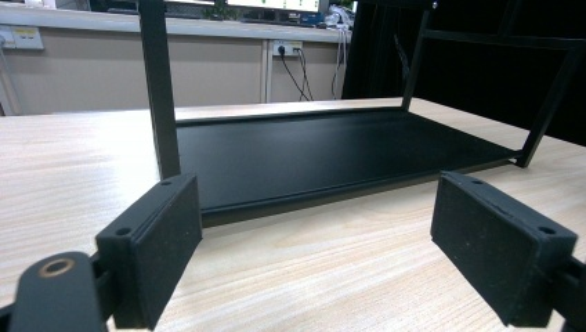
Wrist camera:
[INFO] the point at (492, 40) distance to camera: 31.7 centimetres
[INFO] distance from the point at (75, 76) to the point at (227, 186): 137.5 centimetres
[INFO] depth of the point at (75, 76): 122.5 centimetres
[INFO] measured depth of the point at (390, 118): 39.9 centimetres
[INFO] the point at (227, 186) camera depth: 21.5 centimetres
